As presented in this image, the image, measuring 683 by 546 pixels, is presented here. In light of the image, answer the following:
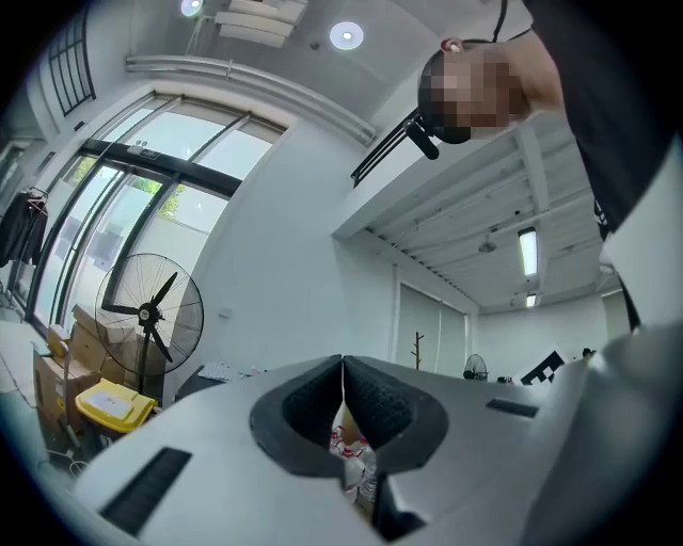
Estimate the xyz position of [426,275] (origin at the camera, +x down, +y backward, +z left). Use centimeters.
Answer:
(4.6, -308.8, -174.6)

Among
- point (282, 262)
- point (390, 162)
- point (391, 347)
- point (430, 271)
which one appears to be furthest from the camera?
point (430, 271)

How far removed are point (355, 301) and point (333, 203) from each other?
147.3cm

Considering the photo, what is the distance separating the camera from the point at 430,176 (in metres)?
1.07

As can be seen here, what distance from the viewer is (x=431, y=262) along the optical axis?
112.57 inches

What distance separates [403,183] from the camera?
1.20 m

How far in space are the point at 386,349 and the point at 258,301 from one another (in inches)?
72.29

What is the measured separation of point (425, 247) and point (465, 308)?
3154mm

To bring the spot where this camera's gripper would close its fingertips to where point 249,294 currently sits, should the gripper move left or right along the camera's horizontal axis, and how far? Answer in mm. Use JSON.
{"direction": "left", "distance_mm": 903}

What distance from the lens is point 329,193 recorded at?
229.9 cm

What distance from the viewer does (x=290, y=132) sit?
2230 millimetres

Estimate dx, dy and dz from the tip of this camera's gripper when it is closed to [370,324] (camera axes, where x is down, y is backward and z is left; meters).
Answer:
(0.651, -2.016, -0.394)

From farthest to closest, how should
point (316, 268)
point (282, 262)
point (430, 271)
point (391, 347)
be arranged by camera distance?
point (430, 271) > point (391, 347) > point (316, 268) > point (282, 262)

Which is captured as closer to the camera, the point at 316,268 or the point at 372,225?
the point at 316,268

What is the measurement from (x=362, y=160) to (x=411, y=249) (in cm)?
222.1

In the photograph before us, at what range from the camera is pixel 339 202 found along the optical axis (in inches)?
93.45

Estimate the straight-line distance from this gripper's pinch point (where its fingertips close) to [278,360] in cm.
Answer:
166.3

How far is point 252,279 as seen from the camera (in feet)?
4.86

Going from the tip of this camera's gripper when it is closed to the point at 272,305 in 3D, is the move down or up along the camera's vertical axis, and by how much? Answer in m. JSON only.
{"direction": "down", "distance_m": 0.270}

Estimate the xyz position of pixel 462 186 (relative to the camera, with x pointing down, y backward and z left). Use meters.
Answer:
(-0.925, -1.339, -1.278)

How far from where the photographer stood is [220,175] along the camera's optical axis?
1.74 meters

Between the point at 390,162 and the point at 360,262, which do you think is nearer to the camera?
the point at 390,162

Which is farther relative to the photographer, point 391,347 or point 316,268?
point 391,347

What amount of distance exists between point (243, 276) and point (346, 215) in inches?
51.10

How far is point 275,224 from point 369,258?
4.592ft

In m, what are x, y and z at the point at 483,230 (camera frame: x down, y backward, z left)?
(-0.591, -1.761, -1.971)

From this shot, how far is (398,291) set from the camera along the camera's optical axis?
2.54 metres
